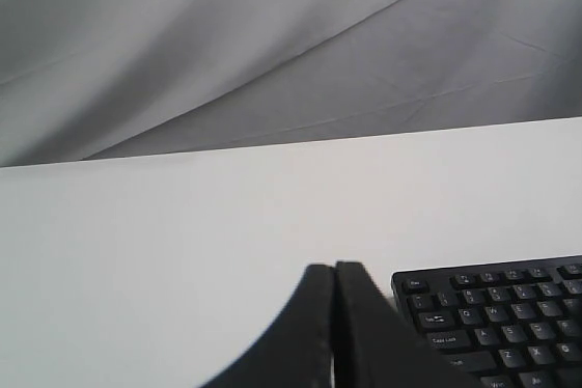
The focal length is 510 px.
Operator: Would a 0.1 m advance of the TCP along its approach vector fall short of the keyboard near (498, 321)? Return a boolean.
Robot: true
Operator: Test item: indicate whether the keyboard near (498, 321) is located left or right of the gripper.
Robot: right
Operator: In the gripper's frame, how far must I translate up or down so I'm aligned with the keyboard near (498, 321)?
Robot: 0.136 m down
